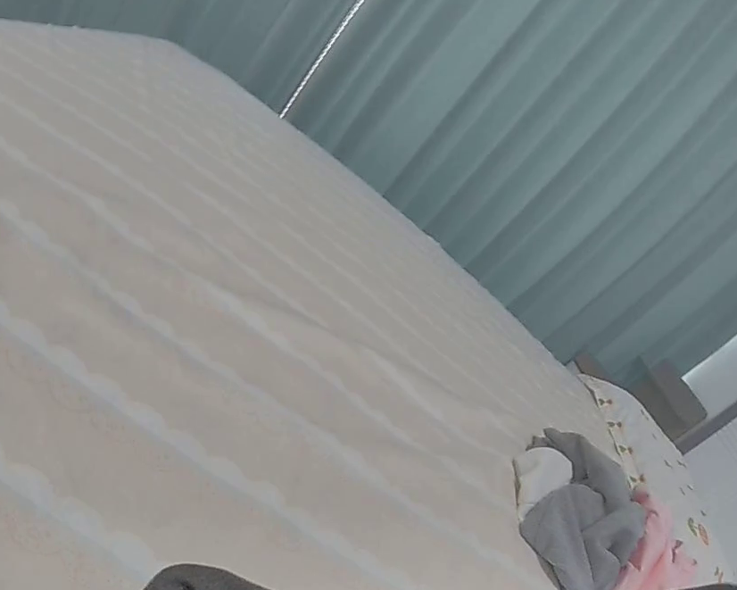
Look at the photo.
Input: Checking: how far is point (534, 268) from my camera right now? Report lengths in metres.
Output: 1.61
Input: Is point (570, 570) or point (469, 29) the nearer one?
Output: point (570, 570)
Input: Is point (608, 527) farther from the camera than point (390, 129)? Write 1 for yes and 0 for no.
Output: 0
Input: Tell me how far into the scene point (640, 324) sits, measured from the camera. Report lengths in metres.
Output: 1.68
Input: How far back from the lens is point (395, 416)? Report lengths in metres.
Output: 0.43
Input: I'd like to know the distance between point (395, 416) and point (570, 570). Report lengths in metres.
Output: 0.25
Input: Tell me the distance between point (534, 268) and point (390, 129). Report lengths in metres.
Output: 0.66
